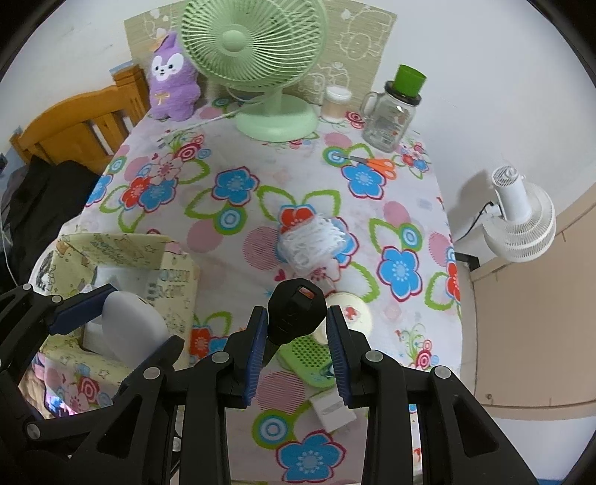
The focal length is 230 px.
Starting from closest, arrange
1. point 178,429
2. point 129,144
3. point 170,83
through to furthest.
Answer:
1. point 178,429
2. point 170,83
3. point 129,144

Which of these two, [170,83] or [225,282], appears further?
[170,83]

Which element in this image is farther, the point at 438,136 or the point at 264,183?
the point at 438,136

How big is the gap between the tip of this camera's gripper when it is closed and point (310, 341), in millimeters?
148

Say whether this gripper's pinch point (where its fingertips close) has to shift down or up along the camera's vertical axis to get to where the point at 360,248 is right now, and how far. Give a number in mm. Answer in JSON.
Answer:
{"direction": "up", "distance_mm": 47}

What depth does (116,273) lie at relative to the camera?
10.25 inches

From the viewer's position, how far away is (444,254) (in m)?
0.337

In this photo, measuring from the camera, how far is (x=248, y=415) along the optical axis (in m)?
0.224

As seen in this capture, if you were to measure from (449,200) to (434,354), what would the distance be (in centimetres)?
67.4

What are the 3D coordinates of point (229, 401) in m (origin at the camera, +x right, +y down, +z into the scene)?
(-0.023, 0.050, 0.065)

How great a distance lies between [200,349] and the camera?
0.818ft

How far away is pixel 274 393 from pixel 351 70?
603 mm

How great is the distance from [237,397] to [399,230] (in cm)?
34.8

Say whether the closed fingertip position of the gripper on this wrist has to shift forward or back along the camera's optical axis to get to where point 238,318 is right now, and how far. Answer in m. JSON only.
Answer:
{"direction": "forward", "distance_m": 0.140}

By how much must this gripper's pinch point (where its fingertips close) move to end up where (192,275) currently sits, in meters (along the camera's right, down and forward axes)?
(-0.125, -0.012, 0.123)

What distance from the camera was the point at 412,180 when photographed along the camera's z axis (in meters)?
0.394

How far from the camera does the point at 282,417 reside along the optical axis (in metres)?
0.227

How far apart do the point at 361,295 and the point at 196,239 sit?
0.790ft

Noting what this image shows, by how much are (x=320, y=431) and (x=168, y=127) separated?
624 mm

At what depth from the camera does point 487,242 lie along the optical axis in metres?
0.539

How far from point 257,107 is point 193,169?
7.46 inches

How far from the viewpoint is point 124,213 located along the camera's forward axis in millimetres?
307

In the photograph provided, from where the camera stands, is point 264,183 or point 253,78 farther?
point 264,183

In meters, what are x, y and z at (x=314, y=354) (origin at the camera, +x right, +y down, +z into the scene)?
(0.022, 0.117, 0.255)

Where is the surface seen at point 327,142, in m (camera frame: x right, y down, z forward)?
(0.061, -0.219, 0.406)

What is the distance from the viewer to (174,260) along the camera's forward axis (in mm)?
202

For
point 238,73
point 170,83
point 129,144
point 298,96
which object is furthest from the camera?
point 298,96
